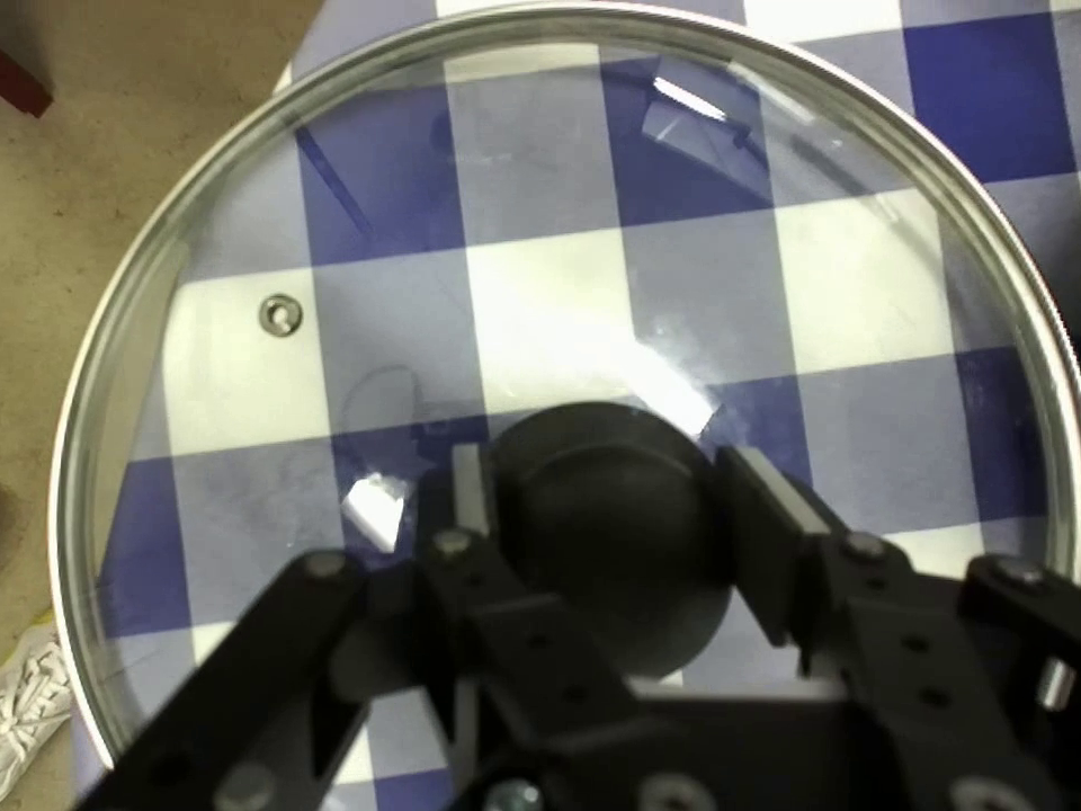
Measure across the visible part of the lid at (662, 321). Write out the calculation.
Physical size ~ 23.2 cm
Endpoints: (62, 425), (1028, 258)
Size in the image = sqrt((1028 - 62)**2 + (425 - 258)**2) = 980 px
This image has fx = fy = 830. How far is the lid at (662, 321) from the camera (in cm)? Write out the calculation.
Depth = focal length * physical size / size in the image = 830 * 23.2 / 980 = 19.6 cm
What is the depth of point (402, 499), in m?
0.22
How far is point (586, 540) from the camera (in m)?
0.15
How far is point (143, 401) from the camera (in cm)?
22.0
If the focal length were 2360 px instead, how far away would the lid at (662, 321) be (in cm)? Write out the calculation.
Depth = focal length * physical size / size in the image = 2360 * 23.2 / 980 = 55.9 cm
